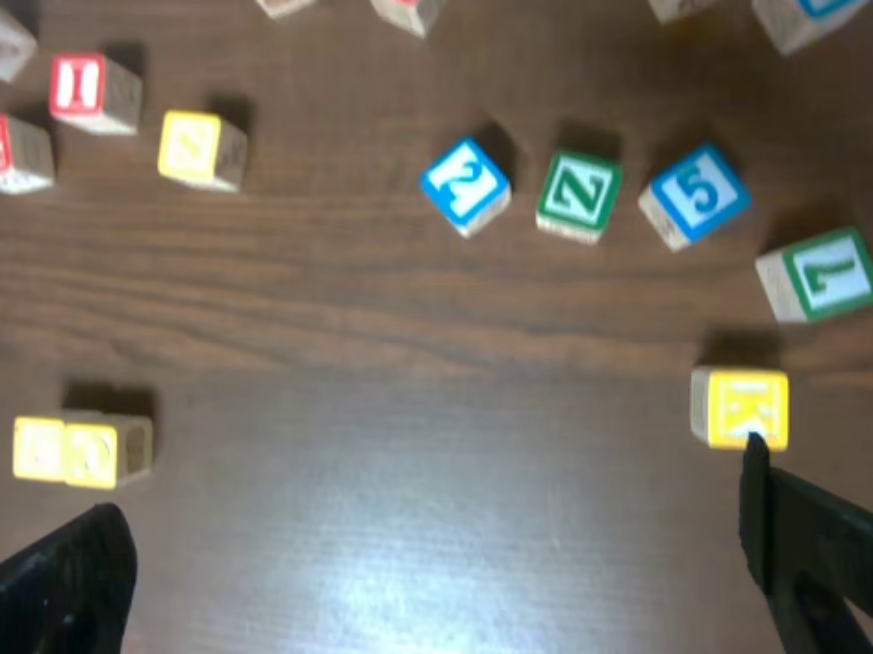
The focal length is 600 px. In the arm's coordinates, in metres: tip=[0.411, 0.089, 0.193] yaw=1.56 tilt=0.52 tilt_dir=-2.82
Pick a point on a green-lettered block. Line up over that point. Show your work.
Green-lettered block: pixel (818, 275)
Spot straight below the gripper: (494, 415)
Gap right in the picture ≈ 0.130 m
Gap up in the picture ≈ 0.062 m
Picture right, in the arm's axes = (cos(yaw), sin(yaw)) = (cos(1.56), sin(1.56)) = (0.011, 1.000)
Picture up, in the arm's axes = (-sin(yaw), cos(yaw)) = (-1.000, 0.011)
Move = gap right × picture right + gap up × picture up = 0.130 × (0.011, 1.000) + 0.062 × (-1.000, 0.011) = (-0.061, 0.131) m
New position = tip + move = (0.411, 0.089) + (-0.061, 0.131) = (0.350, 0.220) m
Length of the move = √((-0.061)² + 0.131²) = 0.145 m
Lined up already (within 0.02 m)? 0.145 ≥ 0.02, so no
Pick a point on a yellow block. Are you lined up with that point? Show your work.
Yellow block: pixel (188, 160)
Spot straight below the gripper: (494, 415)
Gap right in the picture ≈ -0.145 m
Gap up in the picture ≈ 0.121 m
Picture right, in the arm's axes = (cos(yaw), sin(yaw)) = (cos(1.56), sin(1.56)) = (0.011, 1.000)
Picture up, in the arm's axes = (-sin(yaw), cos(yaw)) = (-1.000, 0.011)
Move = gap right × picture right + gap up × picture up = -0.145 × (0.011, 1.000) + 0.121 × (-1.000, 0.011) = (-0.123, -0.144) m
New position = tip + move = (0.411, 0.089) + (-0.123, -0.144) = (0.288, -0.055) m
Length of the move = √((-0.123)² + (-0.144)²) = 0.189 m
Lined up (within 0.02 m)? 0.189 ≥ 0.02, so no
